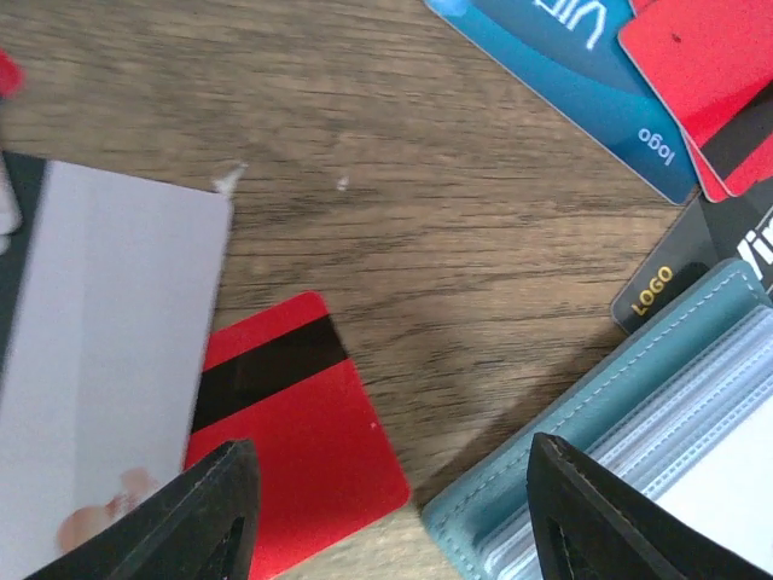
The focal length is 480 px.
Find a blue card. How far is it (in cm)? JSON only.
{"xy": [567, 61], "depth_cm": 11.8}
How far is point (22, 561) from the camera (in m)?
0.09
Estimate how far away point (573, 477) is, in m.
0.07
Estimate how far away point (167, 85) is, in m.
0.10
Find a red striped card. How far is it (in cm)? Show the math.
Location: (290, 435)
Opposite edges: (228, 328), (332, 544)
Size in pixels = sqrt((332 - 228)**2 + (544 - 328)**2) = 240 px
Actual size ~ 5.4 cm
Depth = focal length * actual size / size in pixels = 480 * 5.4 / 240 = 10.8 cm
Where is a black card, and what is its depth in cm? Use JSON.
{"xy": [676, 278], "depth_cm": 12.4}
